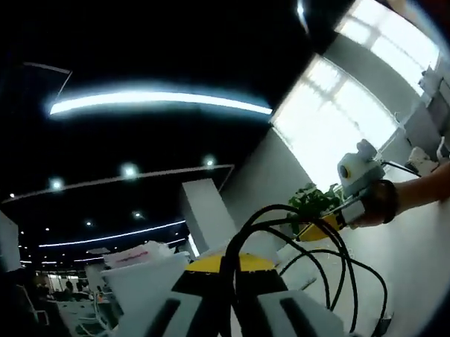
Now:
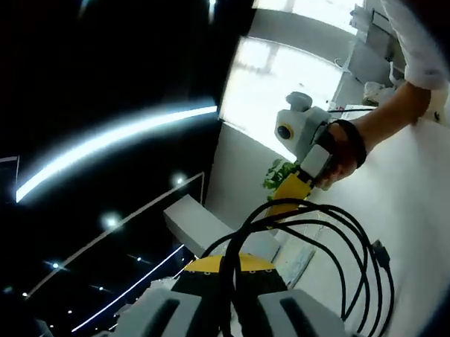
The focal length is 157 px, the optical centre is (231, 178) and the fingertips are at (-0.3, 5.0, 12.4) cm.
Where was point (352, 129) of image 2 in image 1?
[392, 191]
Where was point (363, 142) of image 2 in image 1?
[397, 205]
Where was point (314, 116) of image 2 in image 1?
[375, 171]
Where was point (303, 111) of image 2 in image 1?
[367, 161]
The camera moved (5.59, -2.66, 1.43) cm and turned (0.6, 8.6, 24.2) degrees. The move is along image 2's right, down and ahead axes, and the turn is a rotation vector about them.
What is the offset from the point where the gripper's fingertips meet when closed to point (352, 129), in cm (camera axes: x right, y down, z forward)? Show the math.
Match in image 1: (392, 191)
Lens distortion: too large to triangulate
Depth by eye: about 16.0 cm
Right of the camera: about 16.7 cm
Down from the camera: about -6.7 cm
From the fingertips = (right, down, depth) - fingertips = (16.7, -6.7, 16.0) - (-0.3, 5.0, 12.4) = (17.0, -11.7, 3.6) cm
Between the fingers? no
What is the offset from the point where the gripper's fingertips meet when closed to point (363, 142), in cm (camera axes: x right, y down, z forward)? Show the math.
Match in image 1: (397, 205)
Lens distortion: too large to triangulate
Depth by eye: about 15.8 cm
Right of the camera: about 18.7 cm
Down from the camera: about -5.0 cm
From the fingertips = (right, down, depth) - fingertips = (18.7, -5.0, 15.8) - (-0.3, 5.0, 12.4) = (19.0, -10.0, 3.4) cm
Between the fingers? no
